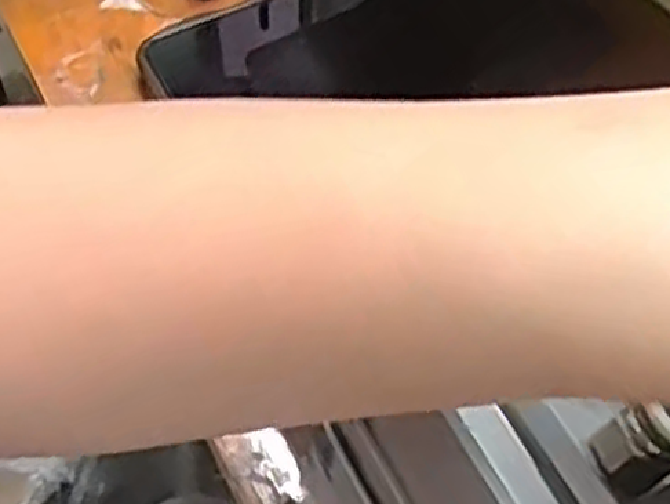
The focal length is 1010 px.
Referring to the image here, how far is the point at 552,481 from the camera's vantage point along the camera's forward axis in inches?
7.91

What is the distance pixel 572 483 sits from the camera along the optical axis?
19.9 cm

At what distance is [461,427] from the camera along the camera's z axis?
19.7 cm

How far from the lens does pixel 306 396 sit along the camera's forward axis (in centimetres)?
16.6

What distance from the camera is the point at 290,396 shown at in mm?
168

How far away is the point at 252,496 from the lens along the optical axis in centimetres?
28.5
